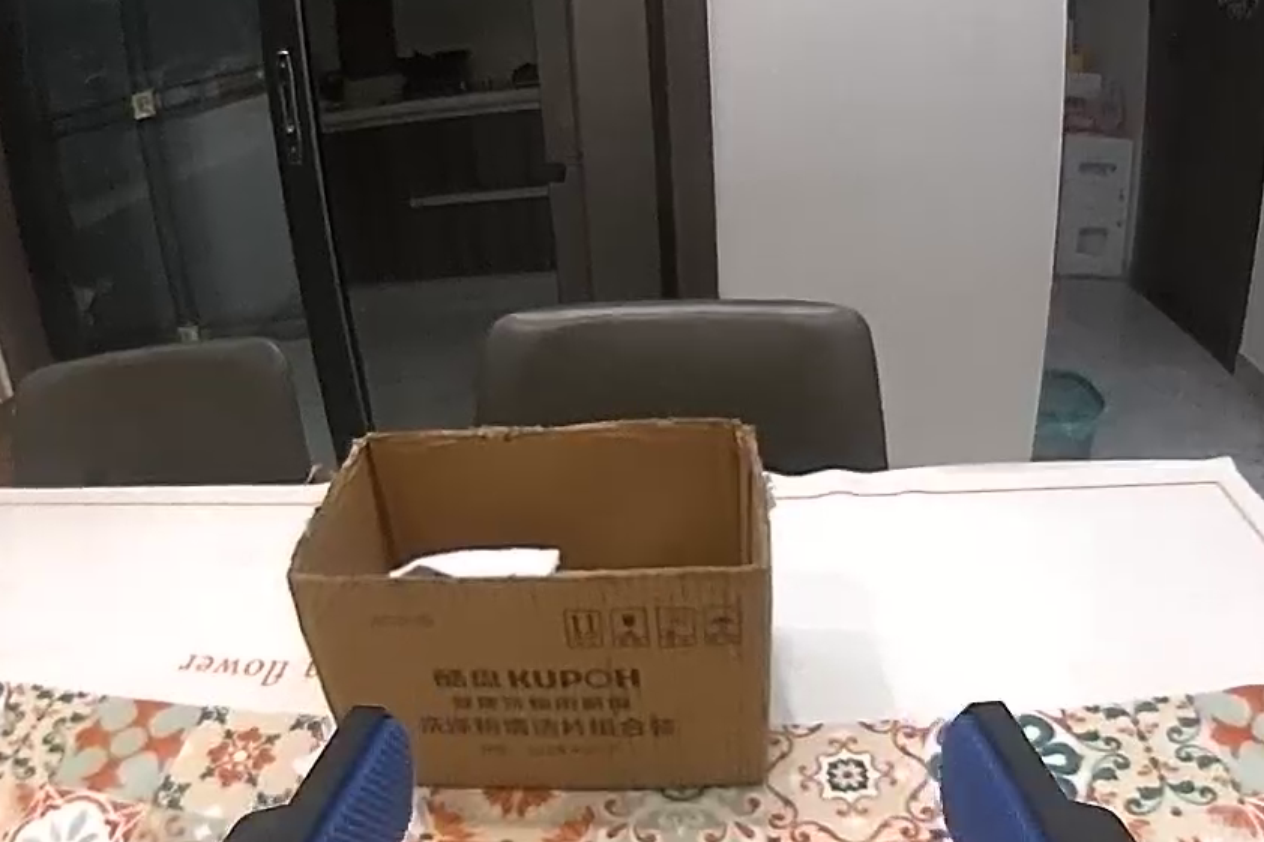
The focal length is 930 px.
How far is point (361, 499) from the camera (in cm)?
51.9
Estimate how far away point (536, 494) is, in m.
0.545
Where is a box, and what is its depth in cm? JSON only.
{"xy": [623, 667], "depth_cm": 42.8}
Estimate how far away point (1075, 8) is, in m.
3.256
